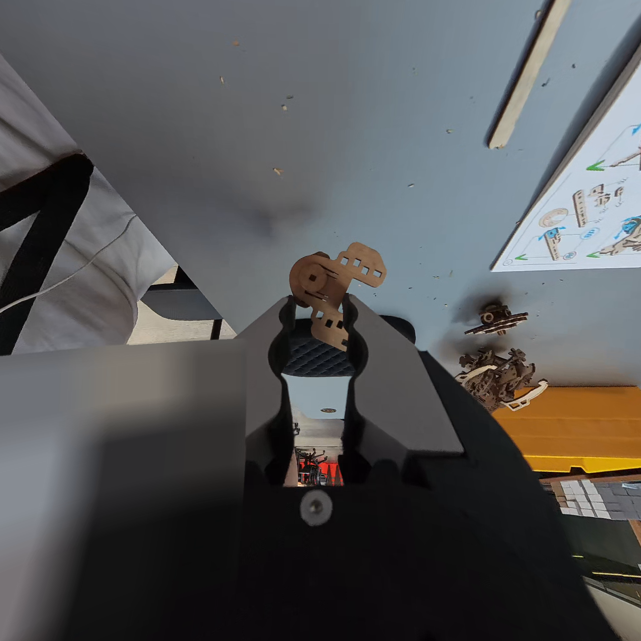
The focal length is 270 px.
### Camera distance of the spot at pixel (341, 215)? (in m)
0.181 m

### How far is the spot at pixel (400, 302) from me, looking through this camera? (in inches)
10.2 in

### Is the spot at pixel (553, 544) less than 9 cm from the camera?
Yes

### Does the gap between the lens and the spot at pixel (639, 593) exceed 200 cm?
Yes

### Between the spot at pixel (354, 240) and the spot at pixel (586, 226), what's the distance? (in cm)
15.3 cm

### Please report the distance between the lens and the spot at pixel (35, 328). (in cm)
18.1 cm

